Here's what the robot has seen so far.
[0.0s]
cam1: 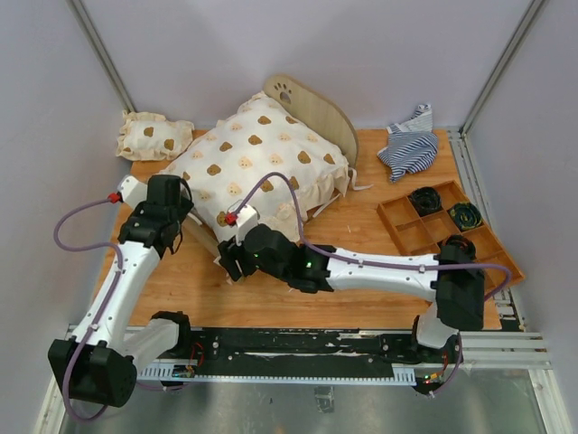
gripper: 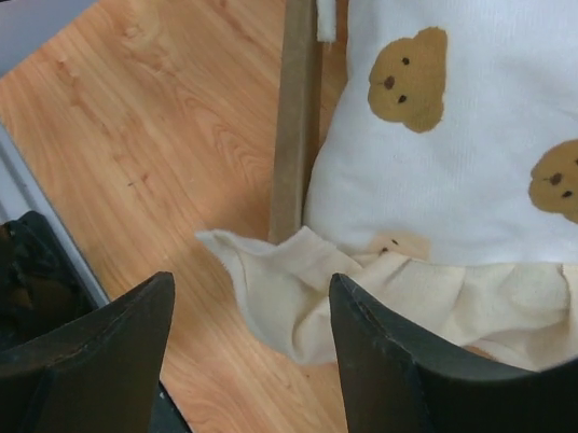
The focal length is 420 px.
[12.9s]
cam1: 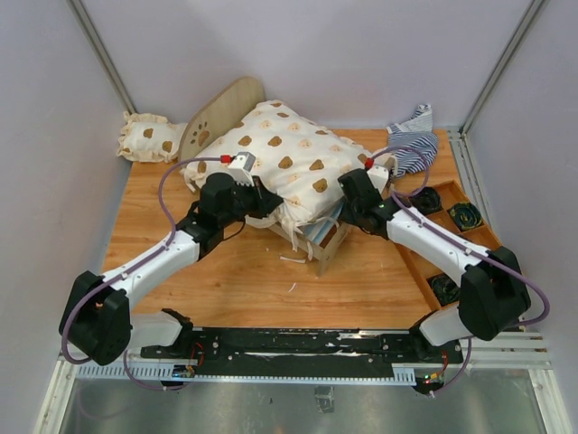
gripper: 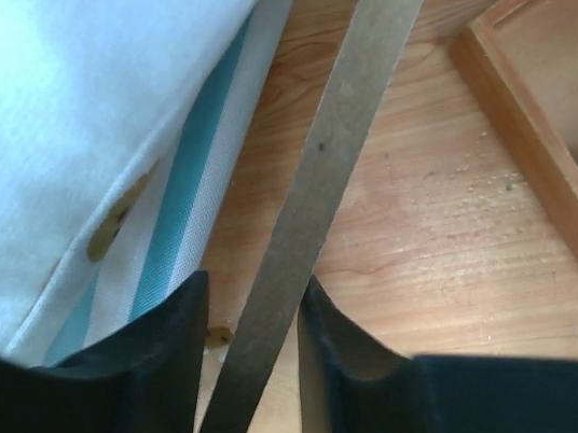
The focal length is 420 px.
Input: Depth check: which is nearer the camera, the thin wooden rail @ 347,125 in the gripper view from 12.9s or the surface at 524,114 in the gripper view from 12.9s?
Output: The thin wooden rail @ 347,125 in the gripper view from 12.9s.
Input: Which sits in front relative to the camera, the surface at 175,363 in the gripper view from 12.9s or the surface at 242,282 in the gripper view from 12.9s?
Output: The surface at 175,363 in the gripper view from 12.9s is closer.
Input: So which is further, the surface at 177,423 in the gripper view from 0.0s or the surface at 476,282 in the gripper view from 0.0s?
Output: That would be the surface at 177,423 in the gripper view from 0.0s.
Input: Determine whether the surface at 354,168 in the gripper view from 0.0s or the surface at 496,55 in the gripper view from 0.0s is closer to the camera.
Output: It's the surface at 496,55 in the gripper view from 0.0s.
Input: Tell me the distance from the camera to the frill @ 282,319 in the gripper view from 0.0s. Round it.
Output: It's 0.21 metres away.
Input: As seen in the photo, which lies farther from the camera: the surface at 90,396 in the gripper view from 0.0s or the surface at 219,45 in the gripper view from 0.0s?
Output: The surface at 219,45 in the gripper view from 0.0s is more distant.
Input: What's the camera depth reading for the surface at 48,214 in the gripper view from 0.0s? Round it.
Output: Somewhere near 0.39 metres.
